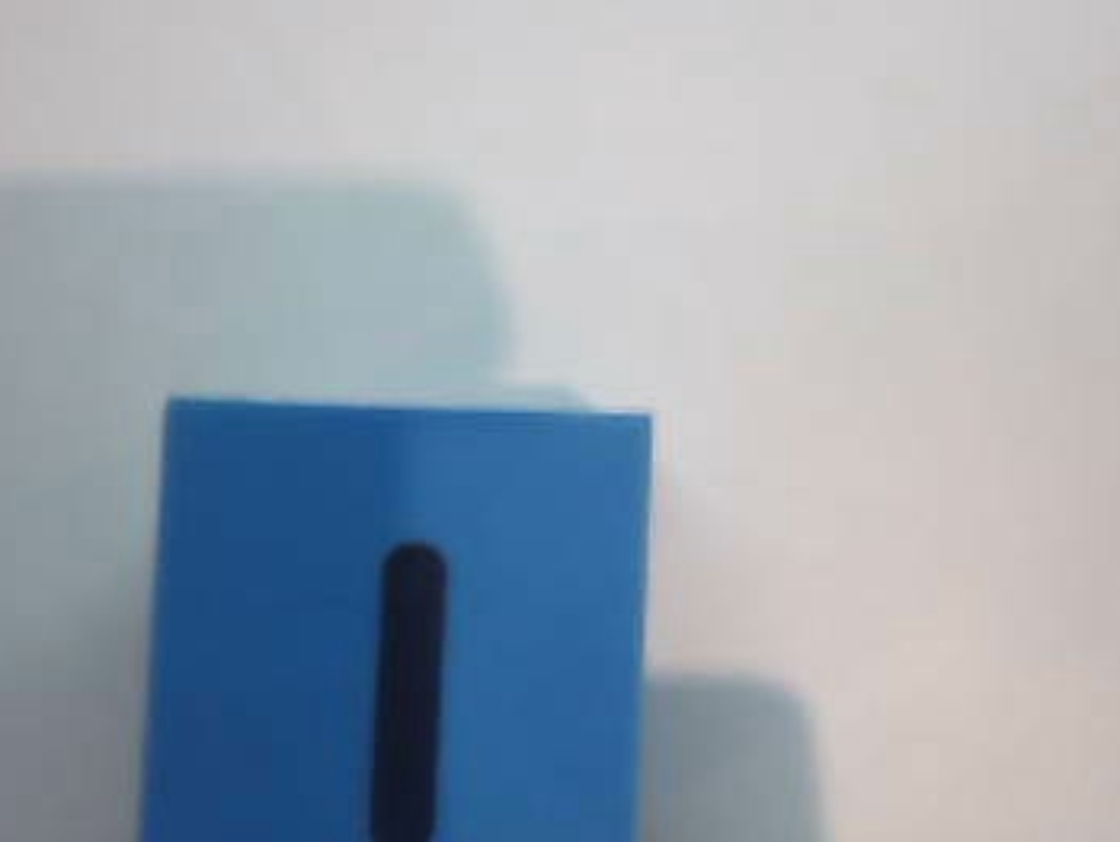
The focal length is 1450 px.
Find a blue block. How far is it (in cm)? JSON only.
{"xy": [398, 606], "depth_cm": 14.5}
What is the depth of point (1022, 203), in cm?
19.6
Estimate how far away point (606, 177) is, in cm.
19.8
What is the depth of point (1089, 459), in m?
0.19
